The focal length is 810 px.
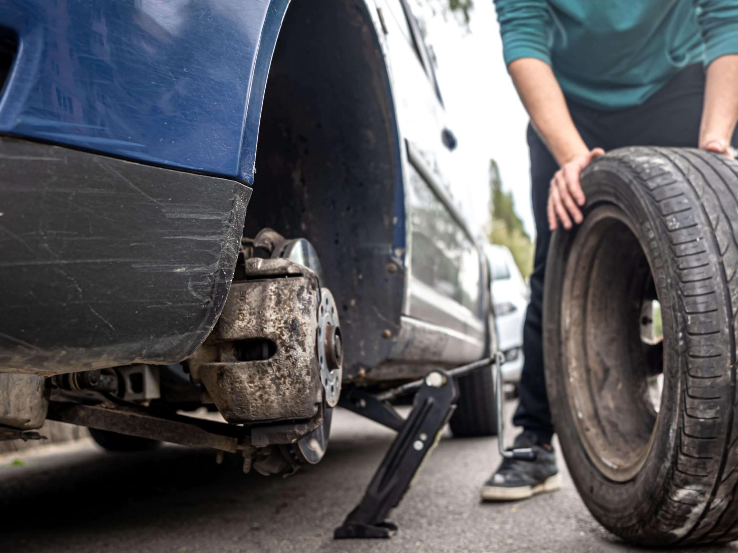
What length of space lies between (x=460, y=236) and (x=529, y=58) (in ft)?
2.62

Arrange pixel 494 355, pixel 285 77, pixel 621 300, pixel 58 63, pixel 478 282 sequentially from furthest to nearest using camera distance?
pixel 478 282
pixel 494 355
pixel 621 300
pixel 285 77
pixel 58 63

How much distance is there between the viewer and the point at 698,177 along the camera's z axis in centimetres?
162

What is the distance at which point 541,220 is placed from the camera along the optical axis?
7.88ft

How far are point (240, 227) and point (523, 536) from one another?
1185mm

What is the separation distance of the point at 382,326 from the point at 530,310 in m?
0.80

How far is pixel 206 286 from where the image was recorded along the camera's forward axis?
108 centimetres

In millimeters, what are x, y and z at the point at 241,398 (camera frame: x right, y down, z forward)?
(-197, 189, 1274)

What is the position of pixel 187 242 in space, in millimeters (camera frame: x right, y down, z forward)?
(-231, -44, 1045)

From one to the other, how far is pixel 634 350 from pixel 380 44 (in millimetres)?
1029

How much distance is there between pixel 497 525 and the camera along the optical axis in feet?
6.73

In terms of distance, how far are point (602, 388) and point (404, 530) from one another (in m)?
0.61

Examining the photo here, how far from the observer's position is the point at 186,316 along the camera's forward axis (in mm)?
1072

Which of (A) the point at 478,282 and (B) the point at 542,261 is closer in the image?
(B) the point at 542,261

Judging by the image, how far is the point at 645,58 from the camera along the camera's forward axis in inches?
90.5

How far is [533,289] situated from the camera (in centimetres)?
247

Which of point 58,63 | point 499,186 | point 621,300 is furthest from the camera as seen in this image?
point 499,186

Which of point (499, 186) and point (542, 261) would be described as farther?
point (499, 186)

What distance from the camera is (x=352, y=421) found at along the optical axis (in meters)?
5.21

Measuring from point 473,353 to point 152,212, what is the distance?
2.26 m

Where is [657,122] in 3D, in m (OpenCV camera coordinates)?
(0.83, -0.45, 2.31)

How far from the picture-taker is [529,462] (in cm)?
239
